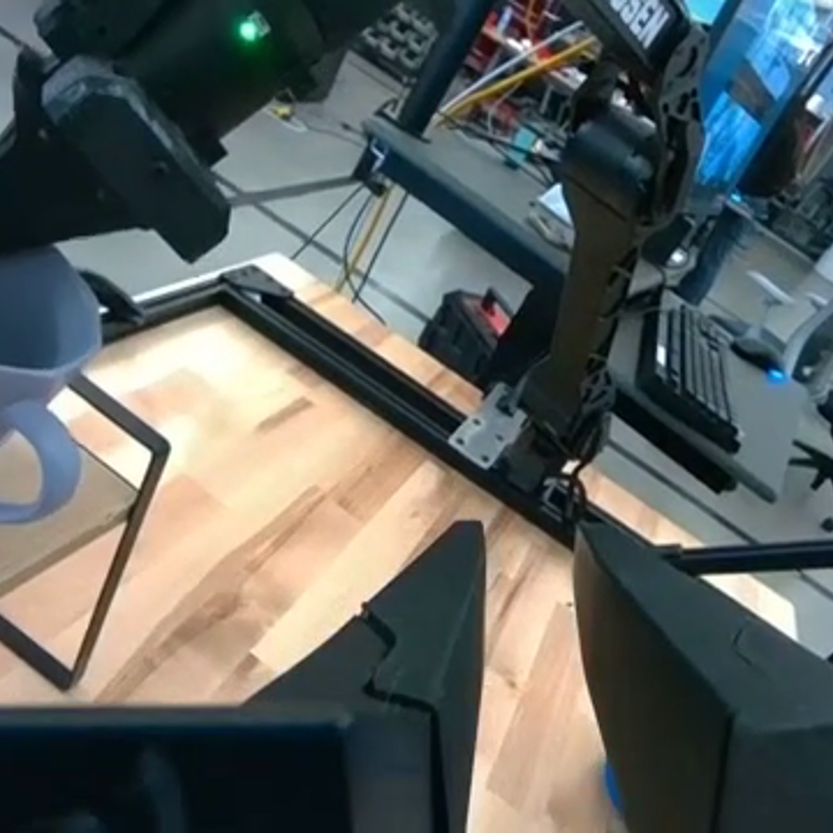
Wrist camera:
Input: Which way is the handle @ (33, 419) from the gripper, left or right? Tell me briefly.
Output: Left for the handle @ (33, 419).
Input: tcp to the handle @ (33, 419) along the approach axis, how far
Tell me briefly.
Output: Approximately 13.0cm.
